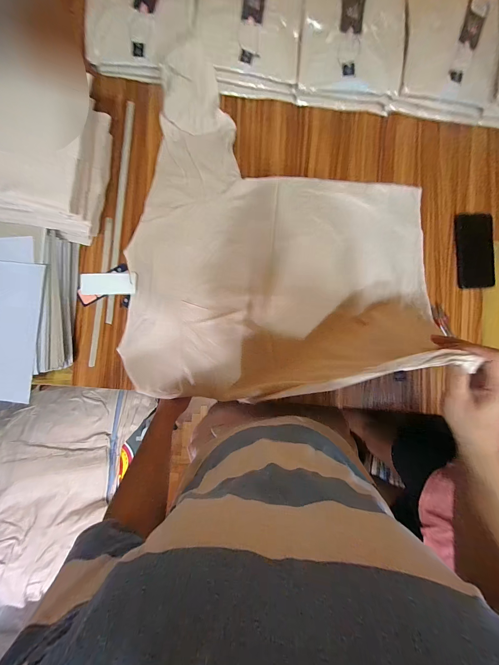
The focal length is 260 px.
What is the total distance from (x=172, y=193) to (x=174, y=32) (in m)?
0.292

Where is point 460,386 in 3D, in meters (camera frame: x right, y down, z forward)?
(0.262, 0.067, 0.320)

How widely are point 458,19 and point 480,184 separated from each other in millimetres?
313

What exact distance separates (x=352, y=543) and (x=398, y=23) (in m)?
0.858

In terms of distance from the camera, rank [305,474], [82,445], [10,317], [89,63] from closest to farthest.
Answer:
1. [305,474]
2. [10,317]
3. [89,63]
4. [82,445]

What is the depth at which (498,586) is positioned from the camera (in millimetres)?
292

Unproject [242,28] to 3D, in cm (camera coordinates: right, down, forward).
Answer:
(-1.3, -58.8, 49.9)

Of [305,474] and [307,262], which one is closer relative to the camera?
[305,474]

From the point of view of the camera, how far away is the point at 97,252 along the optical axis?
1.794 ft

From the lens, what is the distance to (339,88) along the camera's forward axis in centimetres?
53.0

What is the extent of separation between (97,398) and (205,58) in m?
0.899

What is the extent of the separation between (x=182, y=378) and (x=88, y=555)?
30.1cm

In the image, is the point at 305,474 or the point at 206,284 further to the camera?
the point at 206,284

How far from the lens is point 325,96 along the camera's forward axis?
54.5cm

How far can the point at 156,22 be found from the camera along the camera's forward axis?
19.55 inches

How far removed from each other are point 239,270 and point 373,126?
442mm

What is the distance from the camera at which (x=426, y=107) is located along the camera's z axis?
0.540 metres

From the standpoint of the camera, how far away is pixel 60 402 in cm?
78.0

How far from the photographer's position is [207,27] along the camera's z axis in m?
0.498

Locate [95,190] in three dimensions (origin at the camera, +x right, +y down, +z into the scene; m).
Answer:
(-0.279, -0.258, 0.467)

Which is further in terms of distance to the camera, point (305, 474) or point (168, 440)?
point (168, 440)

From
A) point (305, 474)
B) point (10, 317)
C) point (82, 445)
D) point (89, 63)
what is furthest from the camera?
point (82, 445)

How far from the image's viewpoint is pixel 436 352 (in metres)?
0.319
